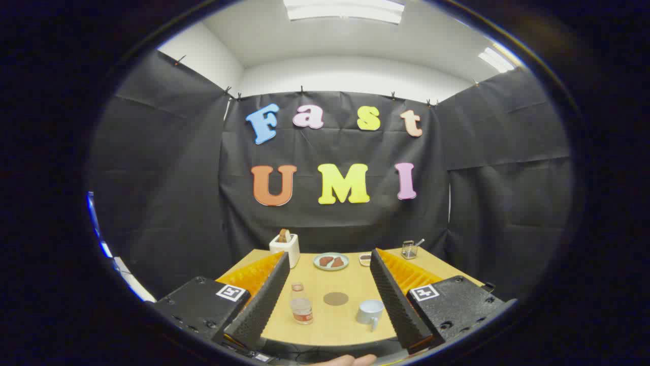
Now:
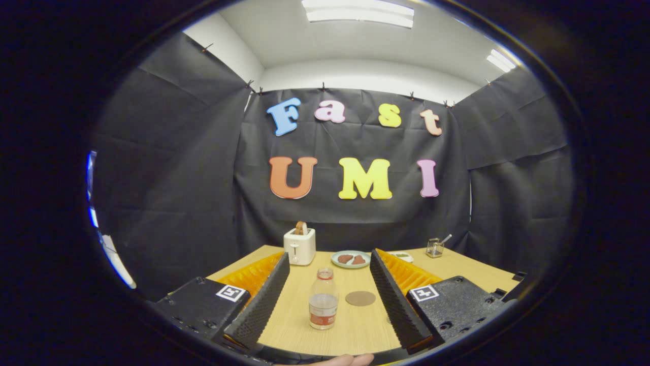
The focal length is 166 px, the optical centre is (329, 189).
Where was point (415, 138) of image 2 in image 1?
[394, 140]
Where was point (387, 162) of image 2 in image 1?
[365, 167]
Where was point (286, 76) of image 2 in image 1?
[265, 78]
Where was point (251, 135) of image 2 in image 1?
[232, 145]
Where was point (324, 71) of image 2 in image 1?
[304, 71]
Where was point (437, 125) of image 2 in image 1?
[417, 126]
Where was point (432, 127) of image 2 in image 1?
[412, 128]
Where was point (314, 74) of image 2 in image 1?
[294, 74]
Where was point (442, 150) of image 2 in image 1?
[422, 152]
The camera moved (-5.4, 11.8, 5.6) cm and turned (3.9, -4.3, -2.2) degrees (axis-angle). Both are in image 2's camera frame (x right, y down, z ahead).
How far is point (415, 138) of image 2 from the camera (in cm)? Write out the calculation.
In image 1: (394, 140)
Lens distortion: too large to triangulate
Depth ≈ 107.5 cm
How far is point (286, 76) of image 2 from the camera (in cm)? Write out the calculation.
In image 1: (265, 78)
Lens distortion: too large to triangulate
Depth ≈ 128.0 cm
